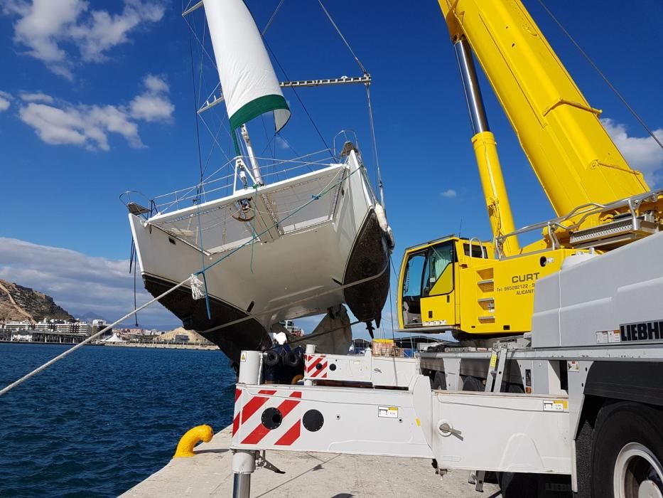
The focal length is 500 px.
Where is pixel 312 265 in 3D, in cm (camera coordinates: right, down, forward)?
(-52, 43, 1345)

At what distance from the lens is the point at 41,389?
17.6 meters

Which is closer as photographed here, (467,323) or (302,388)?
(302,388)

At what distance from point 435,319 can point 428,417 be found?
13.5 ft

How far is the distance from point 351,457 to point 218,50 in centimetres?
999

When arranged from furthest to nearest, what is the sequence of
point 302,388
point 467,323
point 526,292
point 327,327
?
point 327,327
point 467,323
point 526,292
point 302,388

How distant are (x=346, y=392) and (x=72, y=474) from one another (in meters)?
6.36

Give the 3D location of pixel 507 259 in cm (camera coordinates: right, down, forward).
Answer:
(183, 11, 516)

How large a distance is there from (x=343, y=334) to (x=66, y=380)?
41.6 feet

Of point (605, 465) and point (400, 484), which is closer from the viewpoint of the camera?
point (605, 465)

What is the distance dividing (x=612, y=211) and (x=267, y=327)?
12.8 metres

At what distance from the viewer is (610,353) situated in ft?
8.03

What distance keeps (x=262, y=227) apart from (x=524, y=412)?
9.50m

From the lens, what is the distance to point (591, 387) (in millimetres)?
2582

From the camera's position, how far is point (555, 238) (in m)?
4.52

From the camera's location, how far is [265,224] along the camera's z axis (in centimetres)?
1168

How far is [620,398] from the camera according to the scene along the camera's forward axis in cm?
232

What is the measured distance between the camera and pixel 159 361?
5919cm

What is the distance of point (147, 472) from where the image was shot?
756 cm

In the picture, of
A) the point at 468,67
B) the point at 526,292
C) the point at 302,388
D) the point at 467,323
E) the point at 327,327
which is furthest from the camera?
the point at 327,327

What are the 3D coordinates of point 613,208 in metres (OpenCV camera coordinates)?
(2.13, -0.31, 3.76)

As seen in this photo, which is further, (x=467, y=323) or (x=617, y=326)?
(x=467, y=323)

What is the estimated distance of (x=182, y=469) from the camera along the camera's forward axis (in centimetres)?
537
